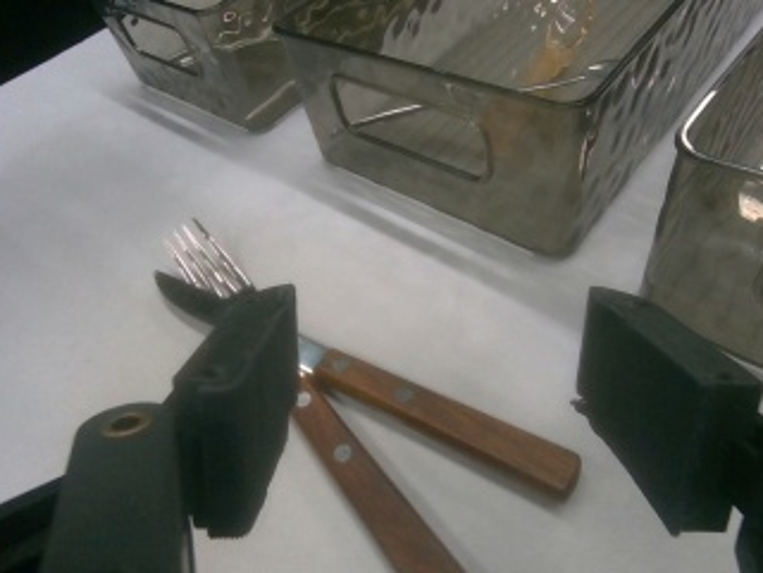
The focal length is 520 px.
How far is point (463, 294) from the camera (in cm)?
21.8
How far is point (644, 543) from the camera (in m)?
0.151
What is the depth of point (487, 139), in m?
0.190
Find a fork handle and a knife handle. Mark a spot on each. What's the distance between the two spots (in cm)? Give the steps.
Fork handle: pixel (366, 478), depth ~ 16.7 cm
Knife handle: pixel (449, 428), depth ~ 17.3 cm
Gap across the image ~ 3.1 cm
Depth gap = 17.3 - 16.7 = 0.6 cm
Total distance = sqrt(gap across the image**2 + depth gap**2) = sqrt(3.1**2 + 0.6**2) = 3.2 cm
